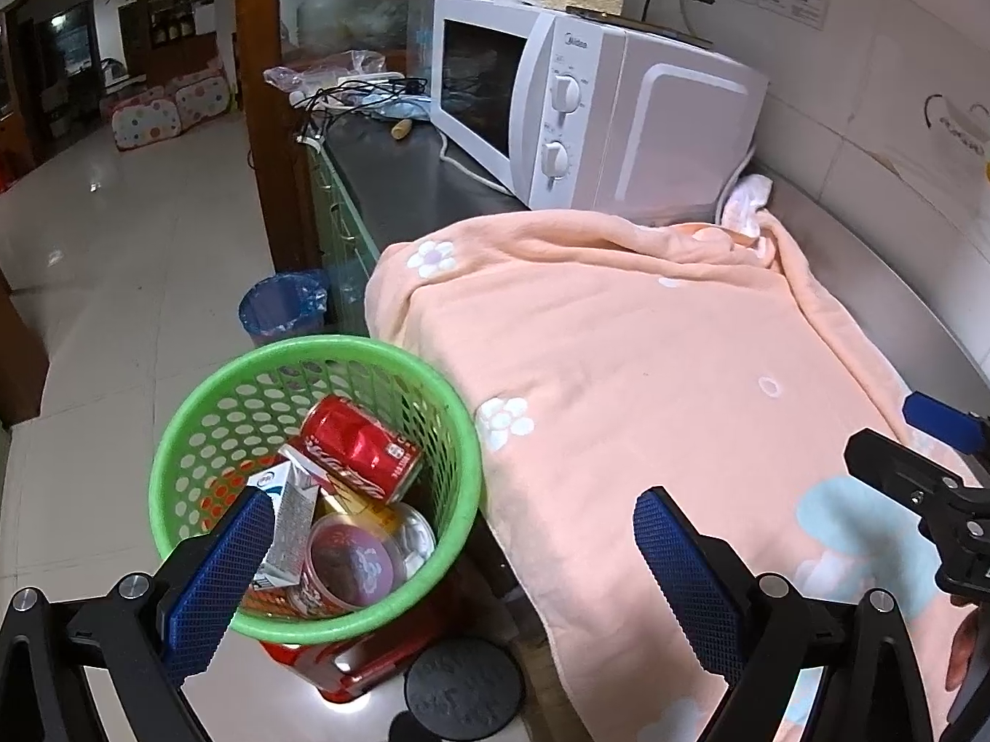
Input: Locate the white microwave with one point.
Output: (589, 113)
Input: Point to the green plastic basket.
Output: (189, 419)
